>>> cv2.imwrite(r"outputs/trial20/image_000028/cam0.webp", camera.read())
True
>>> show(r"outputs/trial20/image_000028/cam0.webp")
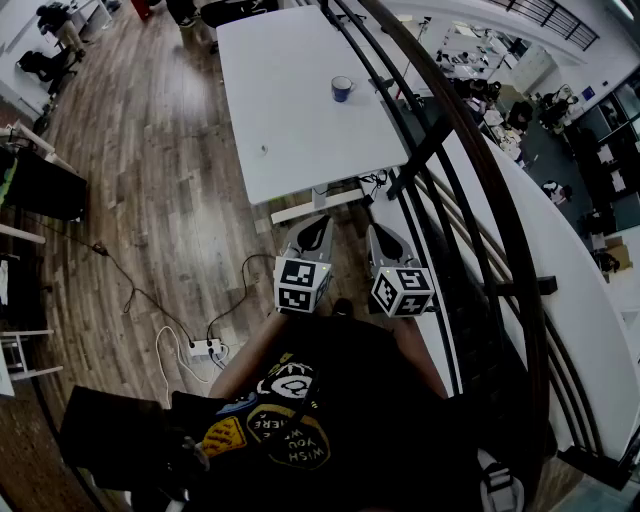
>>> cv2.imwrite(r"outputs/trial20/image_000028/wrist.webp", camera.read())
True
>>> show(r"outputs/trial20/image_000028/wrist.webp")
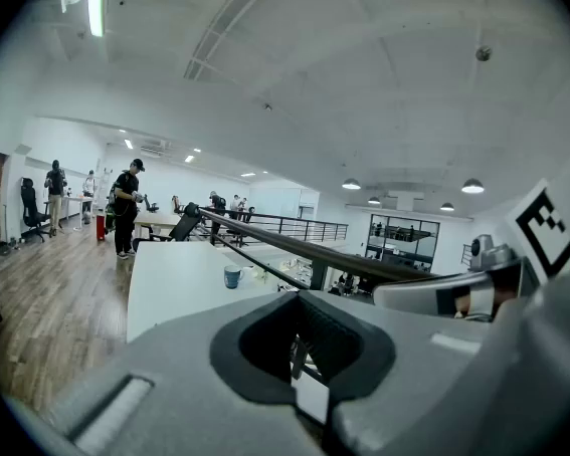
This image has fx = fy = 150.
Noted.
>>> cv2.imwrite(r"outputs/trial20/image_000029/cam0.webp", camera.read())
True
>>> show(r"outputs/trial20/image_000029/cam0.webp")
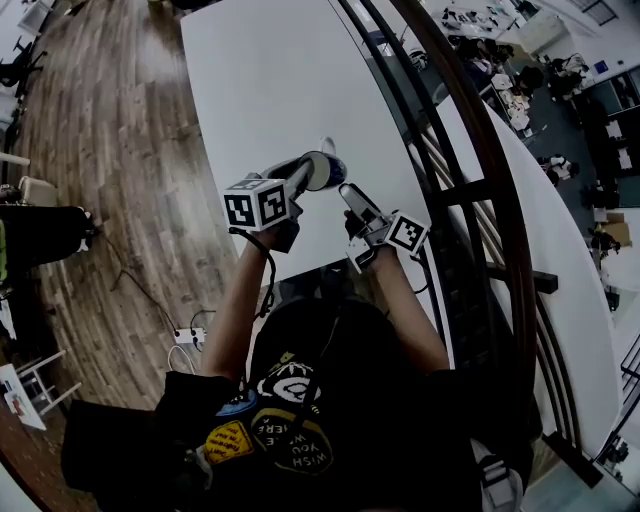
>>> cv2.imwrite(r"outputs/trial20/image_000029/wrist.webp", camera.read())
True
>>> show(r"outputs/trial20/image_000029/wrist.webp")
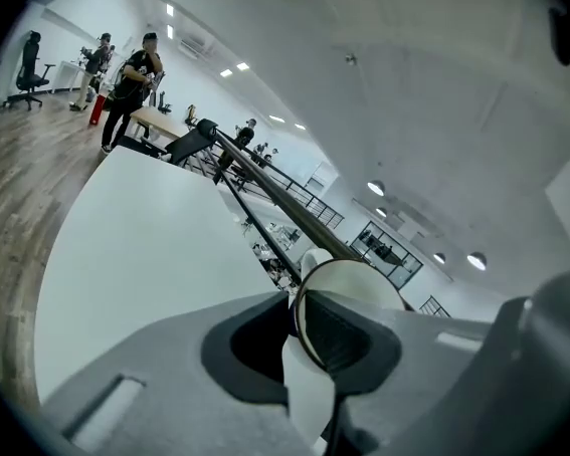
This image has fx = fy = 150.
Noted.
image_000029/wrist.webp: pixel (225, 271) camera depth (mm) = 470
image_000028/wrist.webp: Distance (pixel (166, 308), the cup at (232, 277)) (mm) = 276
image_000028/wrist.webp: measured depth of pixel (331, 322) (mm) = 72
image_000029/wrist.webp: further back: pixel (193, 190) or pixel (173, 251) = pixel (193, 190)
